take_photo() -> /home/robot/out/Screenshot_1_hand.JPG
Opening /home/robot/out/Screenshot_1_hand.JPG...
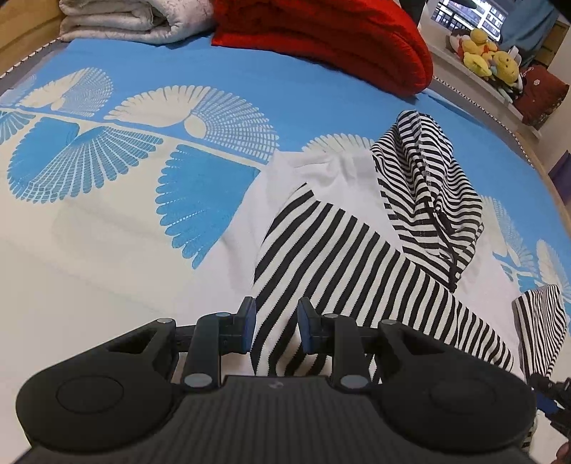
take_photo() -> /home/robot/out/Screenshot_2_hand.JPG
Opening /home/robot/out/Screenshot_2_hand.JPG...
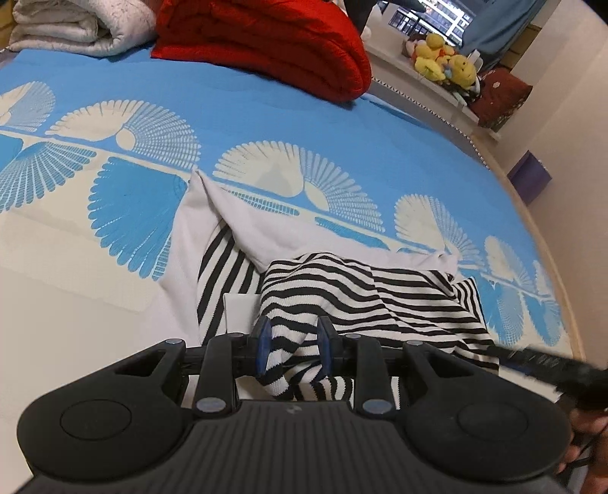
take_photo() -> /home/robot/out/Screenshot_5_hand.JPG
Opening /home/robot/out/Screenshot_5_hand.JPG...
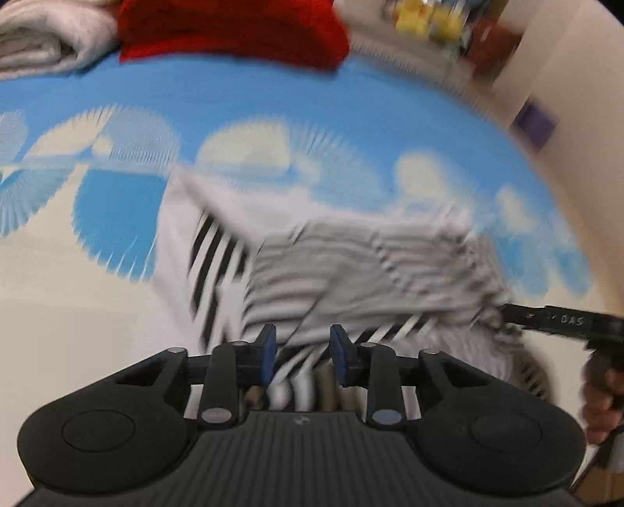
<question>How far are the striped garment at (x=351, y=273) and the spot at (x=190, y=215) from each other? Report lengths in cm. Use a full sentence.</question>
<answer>Between the striped garment at (x=351, y=273) and the spot at (x=190, y=215), the distance is 16.1 centimetres.</answer>
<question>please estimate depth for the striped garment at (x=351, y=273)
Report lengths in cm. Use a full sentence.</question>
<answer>The estimated depth of the striped garment at (x=351, y=273) from the camera is 23.4 centimetres.</answer>
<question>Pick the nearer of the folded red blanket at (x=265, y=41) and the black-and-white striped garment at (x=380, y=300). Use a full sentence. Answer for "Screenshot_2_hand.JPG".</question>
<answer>Of the folded red blanket at (x=265, y=41) and the black-and-white striped garment at (x=380, y=300), nearest the camera position is the black-and-white striped garment.</answer>
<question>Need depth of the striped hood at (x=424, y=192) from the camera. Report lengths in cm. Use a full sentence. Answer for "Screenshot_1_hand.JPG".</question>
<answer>The striped hood at (x=424, y=192) is at a depth of 34.1 centimetres.</answer>
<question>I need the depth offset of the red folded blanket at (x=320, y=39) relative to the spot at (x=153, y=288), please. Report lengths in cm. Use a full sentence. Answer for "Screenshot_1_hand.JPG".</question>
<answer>Taking the spot at (x=153, y=288) as the reference, the red folded blanket at (x=320, y=39) is farther away by 27.4 centimetres.</answer>
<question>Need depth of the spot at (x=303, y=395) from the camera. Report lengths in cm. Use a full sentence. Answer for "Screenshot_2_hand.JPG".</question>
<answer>Along the camera's viewing axis, the spot at (x=303, y=395) is 18.4 centimetres out.</answer>
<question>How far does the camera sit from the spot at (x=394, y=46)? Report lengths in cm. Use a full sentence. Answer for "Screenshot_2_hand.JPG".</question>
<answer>The distance from the camera to the spot at (x=394, y=46) is 124.7 centimetres.</answer>
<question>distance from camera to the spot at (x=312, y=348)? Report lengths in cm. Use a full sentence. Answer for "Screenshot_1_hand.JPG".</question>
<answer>As far as I can tell, the spot at (x=312, y=348) is 10.2 centimetres from the camera.</answer>
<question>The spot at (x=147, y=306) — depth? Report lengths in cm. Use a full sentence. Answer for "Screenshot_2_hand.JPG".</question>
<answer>From the lens, the spot at (x=147, y=306) is about 22.9 centimetres away.</answer>
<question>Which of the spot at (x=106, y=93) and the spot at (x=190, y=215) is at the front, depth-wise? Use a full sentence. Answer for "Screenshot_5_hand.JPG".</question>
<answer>Of the spot at (x=106, y=93) and the spot at (x=190, y=215), the shallower in depth is the spot at (x=190, y=215).</answer>
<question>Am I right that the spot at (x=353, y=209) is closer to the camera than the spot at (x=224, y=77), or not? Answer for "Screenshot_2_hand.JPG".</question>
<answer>Yep</answer>
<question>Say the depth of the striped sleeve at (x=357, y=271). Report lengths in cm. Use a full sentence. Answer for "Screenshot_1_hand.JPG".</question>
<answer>The estimated depth of the striped sleeve at (x=357, y=271) from the camera is 26.9 centimetres.</answer>
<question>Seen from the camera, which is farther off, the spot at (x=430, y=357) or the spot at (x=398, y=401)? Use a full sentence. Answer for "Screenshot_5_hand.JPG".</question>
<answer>Of the spot at (x=430, y=357) and the spot at (x=398, y=401), the one farther from the camera is the spot at (x=430, y=357).</answer>
